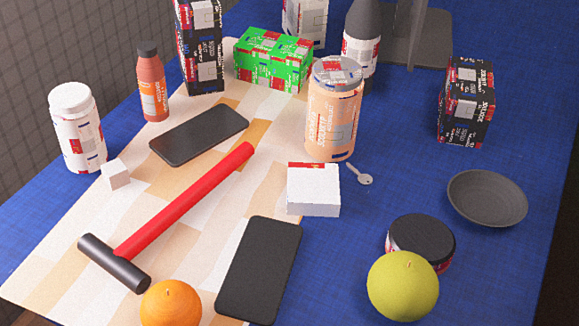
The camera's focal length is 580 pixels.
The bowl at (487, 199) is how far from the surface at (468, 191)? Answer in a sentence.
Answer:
distance from the surface at (468, 191) to the bowl at (487, 199) is roughly 2.8 centimetres
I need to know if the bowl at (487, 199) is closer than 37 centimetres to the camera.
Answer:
no
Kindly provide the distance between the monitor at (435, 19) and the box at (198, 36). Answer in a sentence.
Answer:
distance from the monitor at (435, 19) to the box at (198, 36) is roughly 52.9 centimetres
